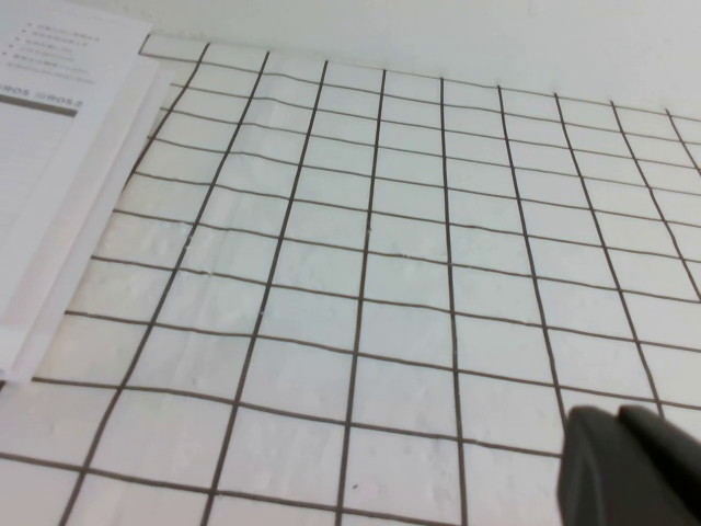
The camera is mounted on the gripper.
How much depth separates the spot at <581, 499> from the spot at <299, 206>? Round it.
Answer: around 0.29 m
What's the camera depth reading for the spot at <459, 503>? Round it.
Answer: around 0.27 m
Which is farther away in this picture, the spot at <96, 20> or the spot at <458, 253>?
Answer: the spot at <96, 20>
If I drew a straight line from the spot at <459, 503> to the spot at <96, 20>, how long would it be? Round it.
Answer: around 0.42 m
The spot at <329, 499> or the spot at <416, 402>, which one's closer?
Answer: the spot at <329, 499>
